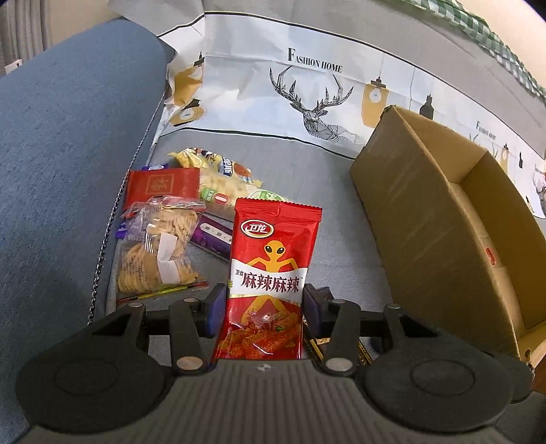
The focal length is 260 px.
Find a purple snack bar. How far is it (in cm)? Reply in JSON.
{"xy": [211, 236], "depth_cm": 24.2}
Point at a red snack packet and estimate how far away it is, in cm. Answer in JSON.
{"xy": [179, 182], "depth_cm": 24.4}
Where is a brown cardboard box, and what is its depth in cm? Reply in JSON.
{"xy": [461, 244], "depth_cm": 17.2}
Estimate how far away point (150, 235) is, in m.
0.19
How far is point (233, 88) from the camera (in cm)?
43.3
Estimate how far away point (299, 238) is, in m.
0.15
